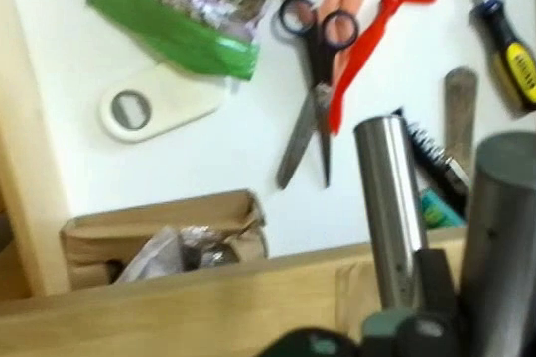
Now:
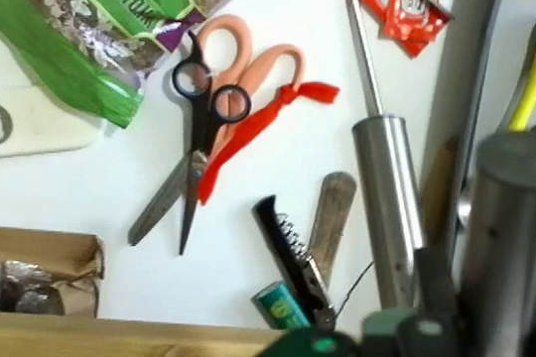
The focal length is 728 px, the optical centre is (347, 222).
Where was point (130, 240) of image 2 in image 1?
[279, 185]
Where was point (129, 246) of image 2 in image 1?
[280, 190]
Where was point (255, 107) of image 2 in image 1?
[363, 26]
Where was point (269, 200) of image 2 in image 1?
[398, 113]
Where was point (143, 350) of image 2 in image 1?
[328, 274]
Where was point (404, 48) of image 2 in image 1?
out of view
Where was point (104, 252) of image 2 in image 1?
[259, 201]
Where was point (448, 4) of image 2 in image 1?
out of view
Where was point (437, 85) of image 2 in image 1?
out of view
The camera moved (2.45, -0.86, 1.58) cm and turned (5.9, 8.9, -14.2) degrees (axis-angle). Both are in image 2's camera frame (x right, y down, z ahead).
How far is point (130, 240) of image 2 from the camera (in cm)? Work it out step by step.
Match in image 1: (279, 185)
Lens distortion: small
Corrected for the turn = (279, 185) rotated by (-5.9, -8.9, 14.2) degrees = (166, 229)
Disparity in x = 166 − 130 = 36 px
Pixels from centre = 166 − 347 = -181 px
Depth = (focal length × move right − pixels from centre × move ahead) / disparity = (728 × 2.45 − (-181) × 1.58) / 36 = (1783.6 − (-285.98)) / 36 = 2069.58 / 36 = 57.5 cm
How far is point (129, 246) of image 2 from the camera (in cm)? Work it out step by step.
Match in image 1: (280, 190)
Lens distortion: small
Corrected for the turn = (280, 190) rotated by (-5.9, -8.9, 14.2) degrees = (165, 234)
Disparity in x = 165 − 129 = 36 px
Pixels from centre = 165 − 347 = -182 px
Depth = (focal length × move right − pixels from centre × move ahead) / disparity = (728 × 2.45 − (-182) × 1.58) / 36 = (1783.6 − (-287.56)) / 36 = 2071.16 / 36 = 57.5 cm
